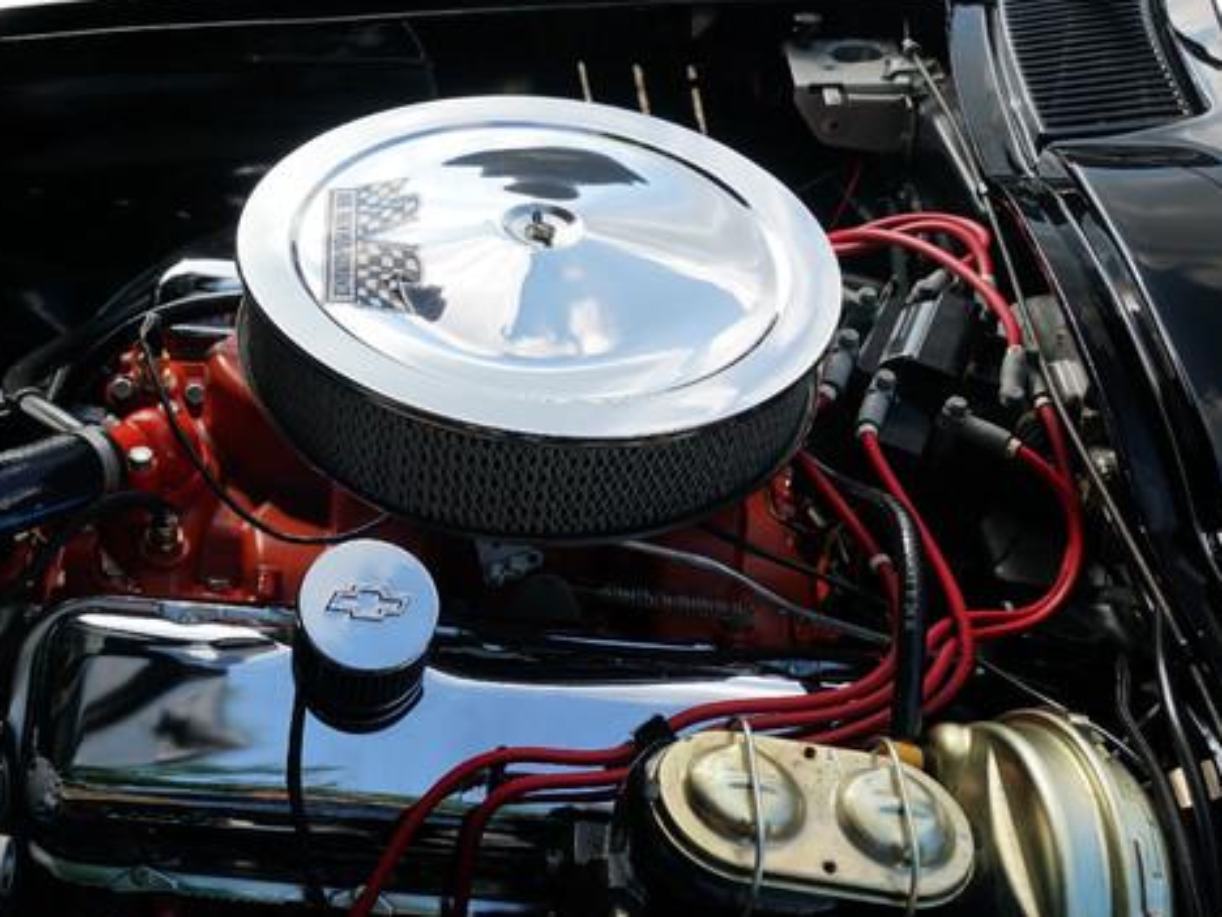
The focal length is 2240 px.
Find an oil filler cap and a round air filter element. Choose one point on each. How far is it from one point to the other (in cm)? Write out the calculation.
Oil filler cap: pixel (364, 633), depth ≈ 122.3 cm
Round air filter element: pixel (536, 317), depth ≈ 131.9 cm
Gap in the image plane ≈ 20.8 cm
Depth gap = 131.9 − 122.3 = 9.6 cm
Total distance = √(gap in the image plane² + depth gap²) = √(20.8² + 9.6²) = 22.9 cm
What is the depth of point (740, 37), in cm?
175.6
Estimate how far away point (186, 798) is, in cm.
128.1
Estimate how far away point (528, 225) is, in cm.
137.1
